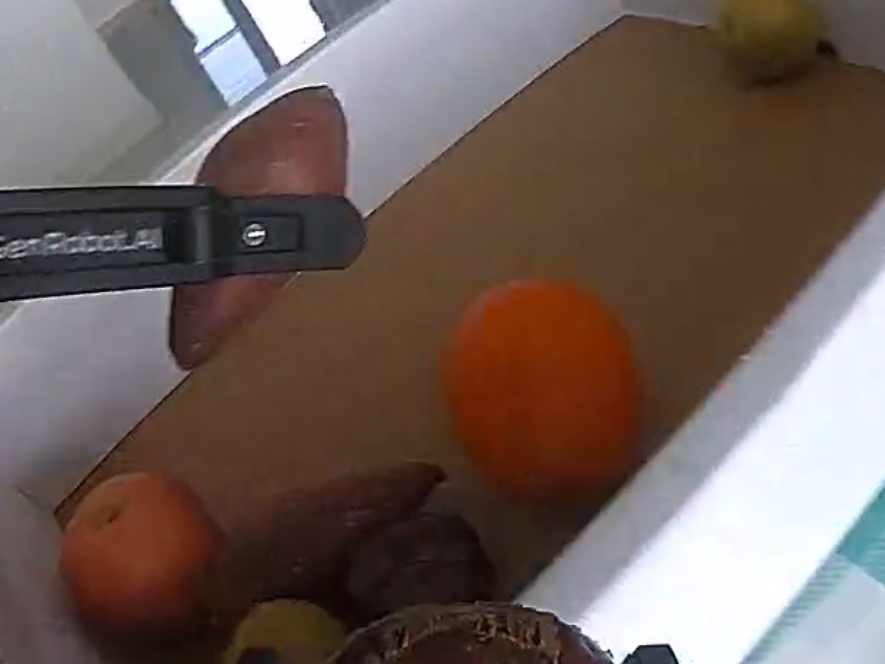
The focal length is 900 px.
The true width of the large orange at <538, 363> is 2.6 inches.
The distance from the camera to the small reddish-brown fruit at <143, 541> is 12.3 inches.
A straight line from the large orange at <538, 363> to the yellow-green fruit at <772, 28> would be 9.4 inches long.
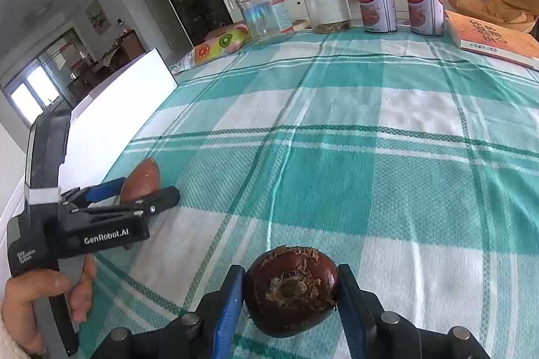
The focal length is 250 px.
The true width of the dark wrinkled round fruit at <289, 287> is 1.7 inches.
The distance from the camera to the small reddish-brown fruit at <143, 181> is 7.4 inches.
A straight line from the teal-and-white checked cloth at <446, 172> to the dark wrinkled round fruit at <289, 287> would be 5.3 inches long.
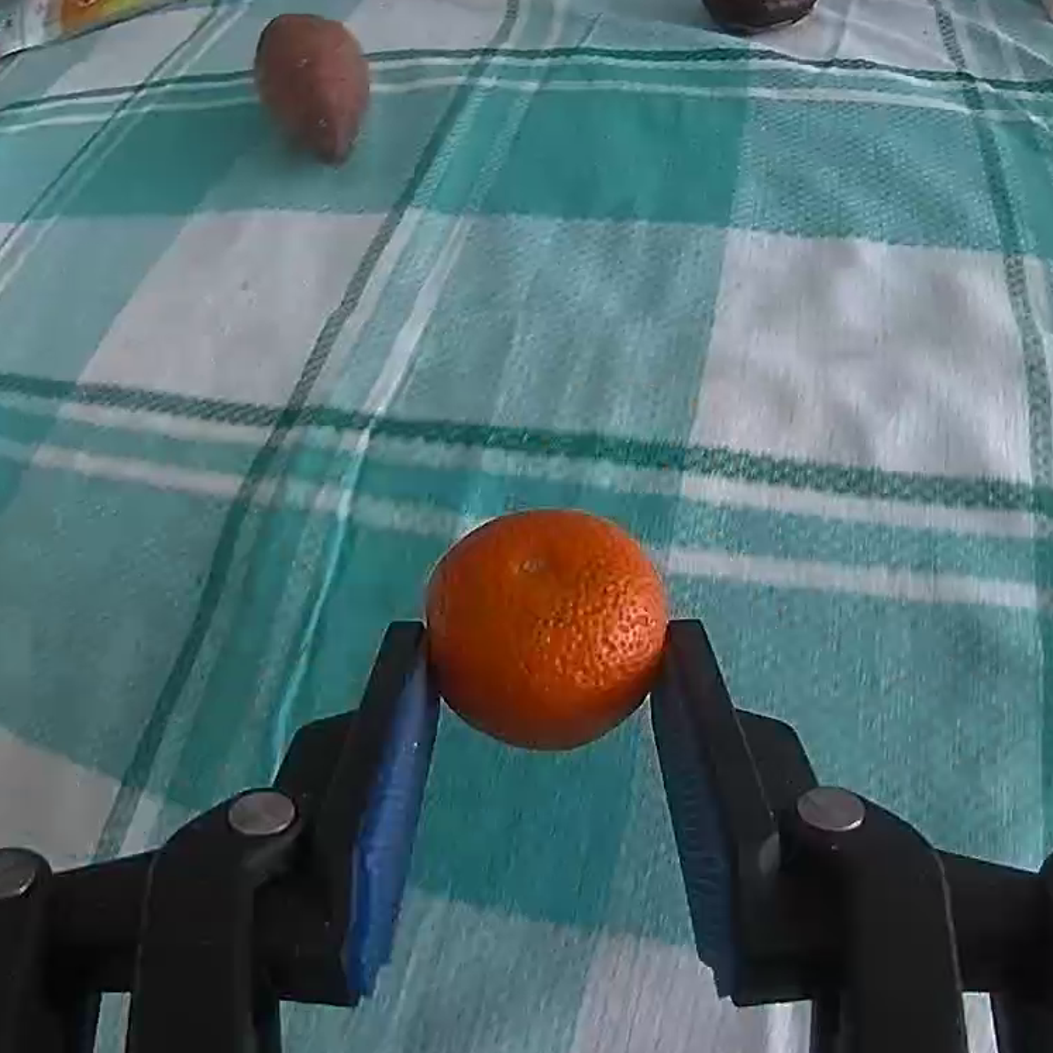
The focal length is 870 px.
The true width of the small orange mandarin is 1.2 inches.
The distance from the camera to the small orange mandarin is 4.1 inches.
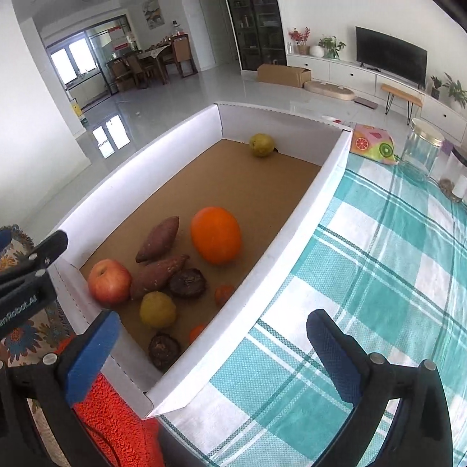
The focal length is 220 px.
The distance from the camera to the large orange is 10.7 inches.
